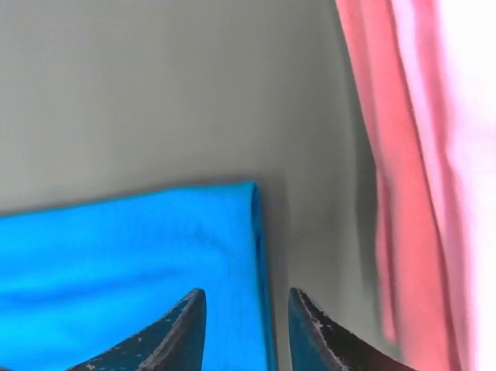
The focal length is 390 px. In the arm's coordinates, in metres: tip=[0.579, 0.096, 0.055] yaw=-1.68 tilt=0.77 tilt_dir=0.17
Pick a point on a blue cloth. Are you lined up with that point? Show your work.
Blue cloth: at (24, 278)
Where the gripper would land if lowered vertically: (260, 281)
Offset right in the image ≈ -0.127 m
Offset up in the image ≈ -0.008 m
Image right, in the arm's axes = (cos(yaw), sin(yaw)) = (cos(-1.68), sin(-1.68)) = (-0.109, -0.994)
Image up, in the arm's axes = (-sin(yaw), cos(yaw)) = (0.994, -0.109)
Move = offset right · image right + offset up · image up = -0.127 · (-0.109, -0.994) + (-0.008) · (0.994, -0.109) = (0.006, 0.127) m
Goal = tip + move = (0.579, 0.096) + (0.006, 0.127) = (0.585, 0.223) m
Distance to move = √(0.006² + 0.127²) = 0.127 m
Lined up (within 0.02 m)? 0.127 ≥ 0.02, so no
